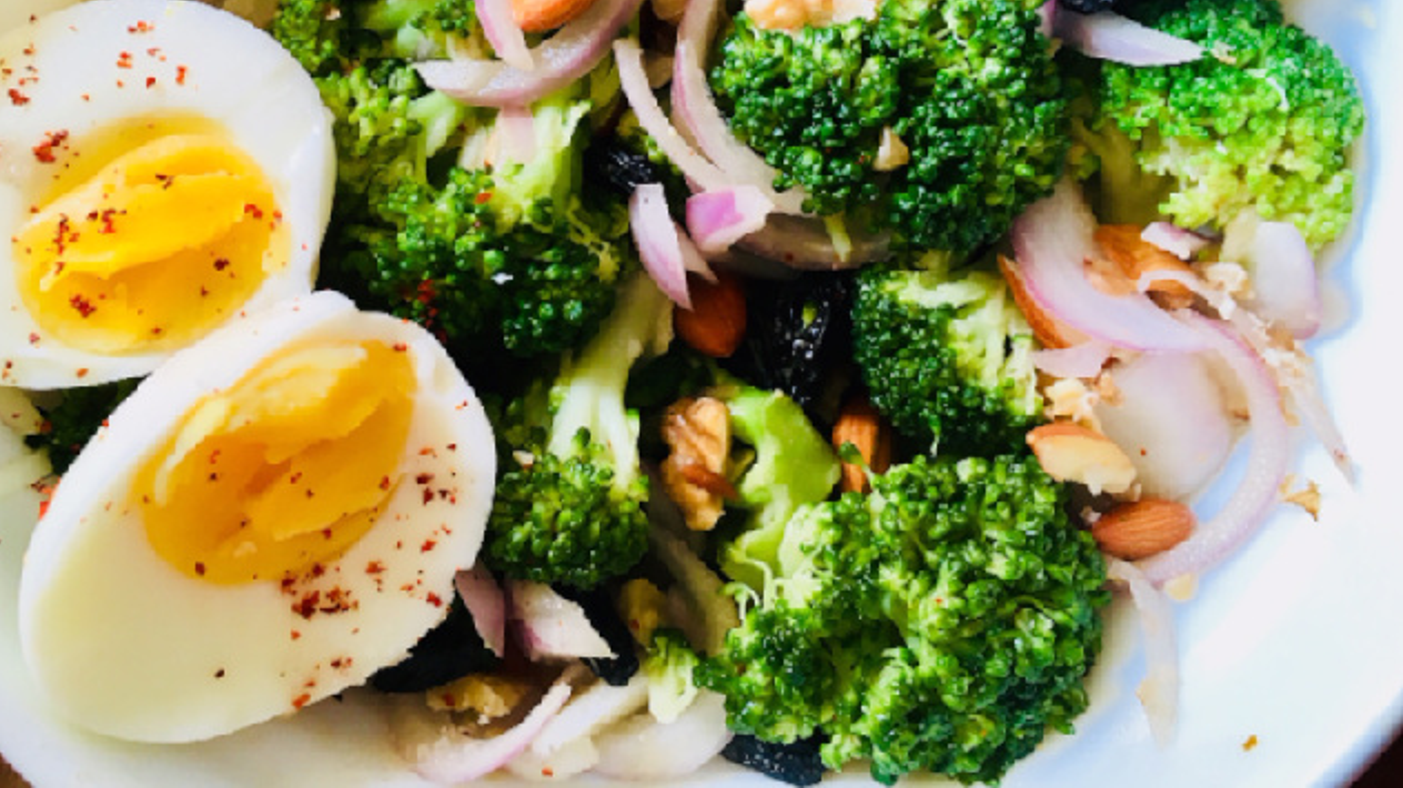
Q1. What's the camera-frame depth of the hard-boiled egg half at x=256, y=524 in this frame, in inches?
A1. 8.8 inches

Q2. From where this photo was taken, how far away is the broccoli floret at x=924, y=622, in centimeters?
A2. 22.4 centimeters

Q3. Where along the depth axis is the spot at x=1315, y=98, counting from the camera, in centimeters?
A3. 22.5 centimeters

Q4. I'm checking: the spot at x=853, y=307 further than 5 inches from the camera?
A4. yes

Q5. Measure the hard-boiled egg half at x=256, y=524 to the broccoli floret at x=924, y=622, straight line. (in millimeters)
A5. 75 millimeters

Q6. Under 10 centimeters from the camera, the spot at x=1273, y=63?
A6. no

